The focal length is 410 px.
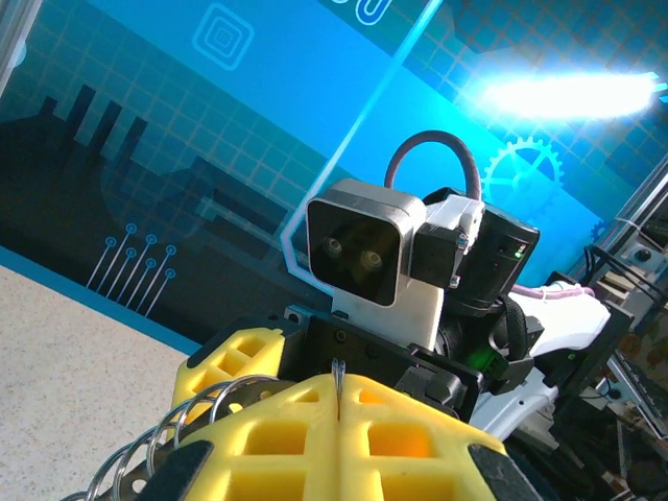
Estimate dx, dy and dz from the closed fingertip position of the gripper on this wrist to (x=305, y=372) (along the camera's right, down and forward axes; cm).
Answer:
(-1.5, 2.3, 9.7)

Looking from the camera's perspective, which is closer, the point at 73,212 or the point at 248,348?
the point at 248,348

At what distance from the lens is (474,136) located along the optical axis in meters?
0.696

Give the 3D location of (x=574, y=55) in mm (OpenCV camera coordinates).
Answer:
(401, -323, 670)

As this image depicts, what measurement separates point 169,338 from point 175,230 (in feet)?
0.637

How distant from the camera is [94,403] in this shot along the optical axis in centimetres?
50.1

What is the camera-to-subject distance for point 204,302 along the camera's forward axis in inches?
28.87

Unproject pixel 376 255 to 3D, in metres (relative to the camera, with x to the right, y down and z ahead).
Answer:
(0.016, 0.002, 0.157)

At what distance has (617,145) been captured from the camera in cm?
72.6

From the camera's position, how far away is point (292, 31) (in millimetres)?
620

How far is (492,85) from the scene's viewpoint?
2.207 feet

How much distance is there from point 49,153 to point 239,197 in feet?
0.995

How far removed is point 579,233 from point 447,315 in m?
0.666

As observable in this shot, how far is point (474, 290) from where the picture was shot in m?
0.225

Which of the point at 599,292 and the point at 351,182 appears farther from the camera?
the point at 599,292

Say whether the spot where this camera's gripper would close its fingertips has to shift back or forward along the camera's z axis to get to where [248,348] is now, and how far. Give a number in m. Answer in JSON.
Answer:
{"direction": "forward", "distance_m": 0.076}

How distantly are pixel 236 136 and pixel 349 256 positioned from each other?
553mm

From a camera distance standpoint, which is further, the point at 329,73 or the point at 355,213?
the point at 329,73

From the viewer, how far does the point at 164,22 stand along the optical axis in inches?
23.68

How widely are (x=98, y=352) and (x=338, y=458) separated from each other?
62.9 cm

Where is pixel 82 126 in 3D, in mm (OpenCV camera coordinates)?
(-394, -193, 632)

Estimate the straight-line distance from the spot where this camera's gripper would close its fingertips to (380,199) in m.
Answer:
0.085

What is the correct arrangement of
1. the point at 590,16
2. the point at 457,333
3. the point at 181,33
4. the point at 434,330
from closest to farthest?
the point at 434,330, the point at 457,333, the point at 181,33, the point at 590,16

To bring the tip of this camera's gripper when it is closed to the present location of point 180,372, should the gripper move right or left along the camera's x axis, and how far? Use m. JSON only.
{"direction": "left", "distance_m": 0.059}

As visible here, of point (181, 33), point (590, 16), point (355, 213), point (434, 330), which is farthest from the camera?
point (590, 16)

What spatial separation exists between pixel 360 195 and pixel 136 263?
0.649 m

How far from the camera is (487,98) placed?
67.9 centimetres
